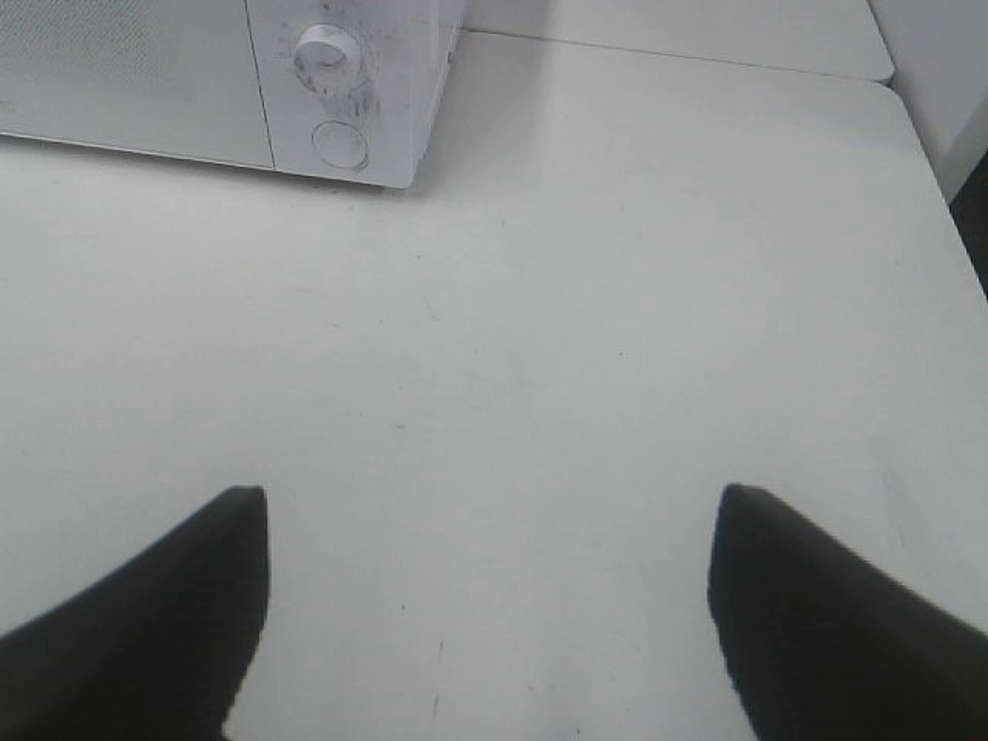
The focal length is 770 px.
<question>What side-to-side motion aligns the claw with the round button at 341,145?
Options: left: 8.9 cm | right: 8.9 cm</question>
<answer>left: 8.9 cm</answer>
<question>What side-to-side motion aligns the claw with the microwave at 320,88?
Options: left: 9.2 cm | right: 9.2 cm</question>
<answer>left: 9.2 cm</answer>
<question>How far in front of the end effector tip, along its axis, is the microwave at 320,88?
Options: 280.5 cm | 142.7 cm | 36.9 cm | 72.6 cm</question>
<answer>36.9 cm</answer>
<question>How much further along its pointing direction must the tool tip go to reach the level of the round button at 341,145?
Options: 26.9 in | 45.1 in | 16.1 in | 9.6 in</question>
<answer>16.1 in</answer>
